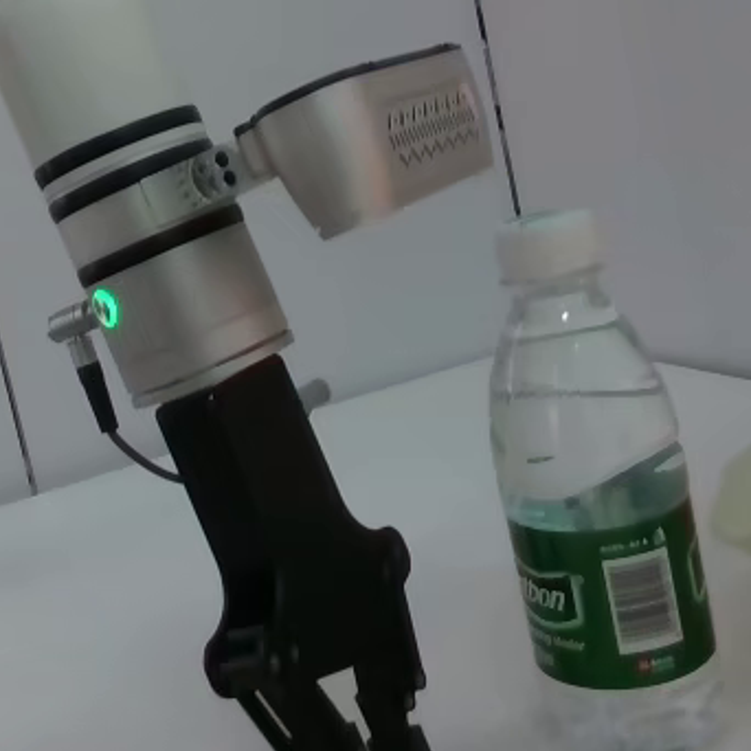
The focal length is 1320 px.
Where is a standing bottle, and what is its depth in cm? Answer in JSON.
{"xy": [589, 484], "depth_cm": 41.9}
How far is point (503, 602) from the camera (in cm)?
57.6
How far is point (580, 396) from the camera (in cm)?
42.1
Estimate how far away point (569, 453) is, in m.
0.421
